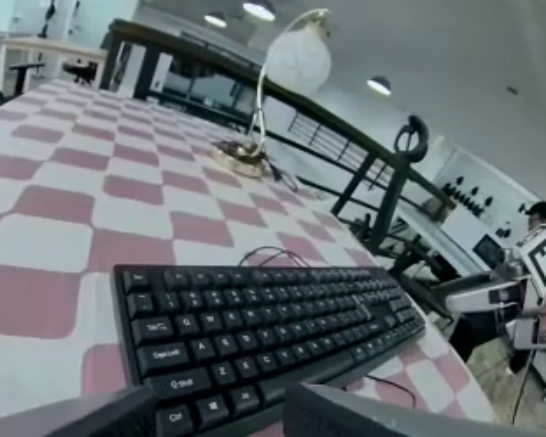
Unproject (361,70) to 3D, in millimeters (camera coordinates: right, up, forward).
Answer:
(2084, 3405, 5838)

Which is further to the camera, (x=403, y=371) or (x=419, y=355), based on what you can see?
(x=419, y=355)

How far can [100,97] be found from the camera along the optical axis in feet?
2.293

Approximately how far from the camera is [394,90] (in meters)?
5.867

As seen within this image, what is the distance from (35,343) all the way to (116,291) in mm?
68

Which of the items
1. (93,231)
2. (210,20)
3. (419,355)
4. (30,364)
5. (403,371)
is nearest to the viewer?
(30,364)

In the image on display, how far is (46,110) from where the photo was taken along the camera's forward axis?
1.433 feet

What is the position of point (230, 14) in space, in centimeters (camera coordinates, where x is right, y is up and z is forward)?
(-83.5, 486.8, 557.1)

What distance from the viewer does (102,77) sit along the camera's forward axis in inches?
34.38

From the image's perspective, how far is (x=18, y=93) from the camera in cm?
121.7

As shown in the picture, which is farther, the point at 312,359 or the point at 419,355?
the point at 419,355

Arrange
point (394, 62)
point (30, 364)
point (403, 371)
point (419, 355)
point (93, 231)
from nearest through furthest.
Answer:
point (30, 364), point (93, 231), point (403, 371), point (419, 355), point (394, 62)

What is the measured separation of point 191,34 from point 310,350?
8328 mm

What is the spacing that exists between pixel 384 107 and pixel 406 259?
6.127 m

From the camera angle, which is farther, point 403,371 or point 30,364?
point 403,371

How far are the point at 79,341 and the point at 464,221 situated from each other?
93.53 inches

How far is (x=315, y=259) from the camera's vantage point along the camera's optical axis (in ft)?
1.426

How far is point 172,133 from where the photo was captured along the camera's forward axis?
0.667 m

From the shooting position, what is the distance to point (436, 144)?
624.7 centimetres

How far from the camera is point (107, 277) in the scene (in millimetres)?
198

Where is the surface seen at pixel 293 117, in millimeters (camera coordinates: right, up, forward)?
(648, 3044, 7994)

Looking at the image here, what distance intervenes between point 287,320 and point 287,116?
838.3 cm

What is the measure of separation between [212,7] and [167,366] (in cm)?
736.3
